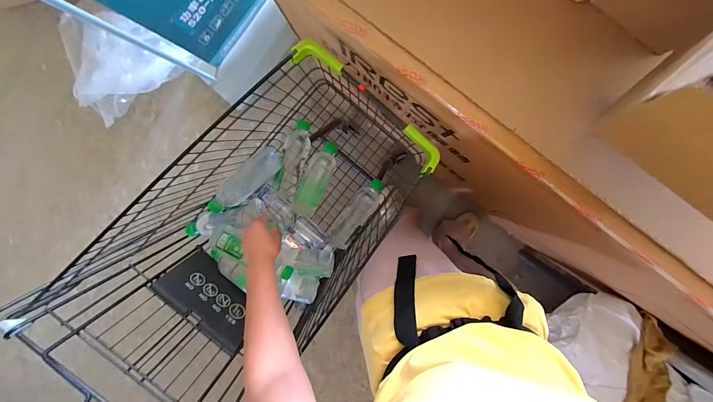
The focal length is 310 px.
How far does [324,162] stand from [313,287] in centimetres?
31.6

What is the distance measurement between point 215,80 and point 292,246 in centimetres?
74.9

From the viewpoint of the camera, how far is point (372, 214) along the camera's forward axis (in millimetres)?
799

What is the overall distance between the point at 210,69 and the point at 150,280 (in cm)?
80.6

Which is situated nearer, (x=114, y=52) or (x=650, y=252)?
(x=650, y=252)

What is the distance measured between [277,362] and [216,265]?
455 mm

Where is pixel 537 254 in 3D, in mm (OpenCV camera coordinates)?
(684, 203, 1188)

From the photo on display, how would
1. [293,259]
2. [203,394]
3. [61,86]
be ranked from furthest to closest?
[61,86] → [293,259] → [203,394]

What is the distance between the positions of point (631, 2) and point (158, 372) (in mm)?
903

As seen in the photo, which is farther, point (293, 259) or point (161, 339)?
point (293, 259)

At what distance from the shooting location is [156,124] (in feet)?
4.116

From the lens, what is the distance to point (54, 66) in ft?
4.030

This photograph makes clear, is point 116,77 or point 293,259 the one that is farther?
point 116,77

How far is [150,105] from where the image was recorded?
1.231 metres

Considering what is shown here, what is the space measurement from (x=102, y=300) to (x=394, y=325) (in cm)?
54.5

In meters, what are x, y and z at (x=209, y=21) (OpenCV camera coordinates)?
(-0.442, -0.539, 0.947)

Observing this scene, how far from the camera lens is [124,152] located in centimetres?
128.0

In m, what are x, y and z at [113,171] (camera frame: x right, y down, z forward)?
(-1.003, -0.122, 1.300)

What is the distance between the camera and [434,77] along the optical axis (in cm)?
45.9

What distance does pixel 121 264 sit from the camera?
25.48 inches

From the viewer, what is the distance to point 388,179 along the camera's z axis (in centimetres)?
80.7

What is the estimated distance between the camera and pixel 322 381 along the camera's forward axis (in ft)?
4.516

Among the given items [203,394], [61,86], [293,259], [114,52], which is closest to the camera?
[203,394]
